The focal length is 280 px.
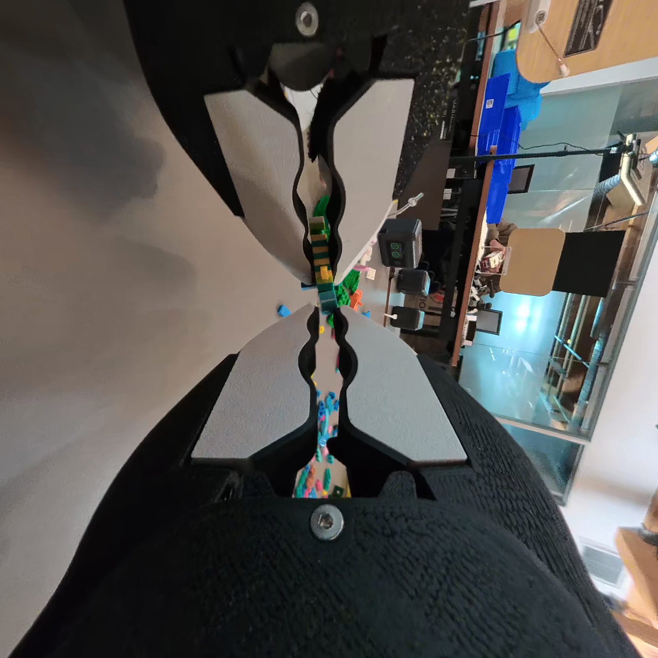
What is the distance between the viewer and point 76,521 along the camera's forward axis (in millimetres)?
133

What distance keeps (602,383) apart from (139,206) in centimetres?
452.9

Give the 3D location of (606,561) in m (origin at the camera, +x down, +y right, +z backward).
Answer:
(2.840, 3.412, -3.478)

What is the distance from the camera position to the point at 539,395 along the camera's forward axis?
3543 mm

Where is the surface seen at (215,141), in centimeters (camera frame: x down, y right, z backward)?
(-6.2, -3.7, -9.3)

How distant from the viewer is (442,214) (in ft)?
12.045

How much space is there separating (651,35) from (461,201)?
130.4 centimetres

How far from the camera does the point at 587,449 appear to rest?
3.364m

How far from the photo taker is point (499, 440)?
2.68 inches

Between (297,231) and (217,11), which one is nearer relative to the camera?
(217,11)

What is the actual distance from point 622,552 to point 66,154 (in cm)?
528.6

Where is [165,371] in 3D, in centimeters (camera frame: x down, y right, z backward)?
(2.4, -9.2, -16.1)

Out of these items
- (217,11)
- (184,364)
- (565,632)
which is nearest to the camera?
(565,632)

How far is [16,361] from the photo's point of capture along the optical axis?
106 millimetres

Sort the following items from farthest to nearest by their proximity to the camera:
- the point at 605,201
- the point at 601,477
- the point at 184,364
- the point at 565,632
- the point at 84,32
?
the point at 601,477
the point at 605,201
the point at 184,364
the point at 84,32
the point at 565,632

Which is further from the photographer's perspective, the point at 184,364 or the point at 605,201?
the point at 605,201

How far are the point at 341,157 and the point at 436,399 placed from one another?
0.289 feet

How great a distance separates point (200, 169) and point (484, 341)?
414.7 centimetres

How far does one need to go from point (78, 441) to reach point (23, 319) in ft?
0.193

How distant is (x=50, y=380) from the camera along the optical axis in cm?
11.5

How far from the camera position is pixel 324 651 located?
3.8 cm

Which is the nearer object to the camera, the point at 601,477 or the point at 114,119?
the point at 114,119

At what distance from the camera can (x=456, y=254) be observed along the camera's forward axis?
5.364 ft
